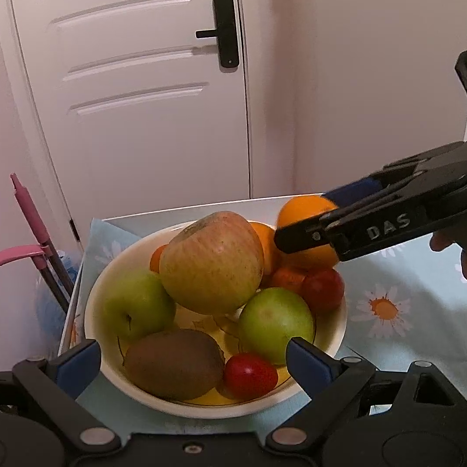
Question: What's farther from the viewpoint: the white door or the cream bowl?
Answer: the white door

Question: What's the grasp width for the large apple?
Answer: 0.067 m

Question: The white door at pixel (144, 90) to the kiwi at pixel (175, 363), how far?
Answer: 1.043 m

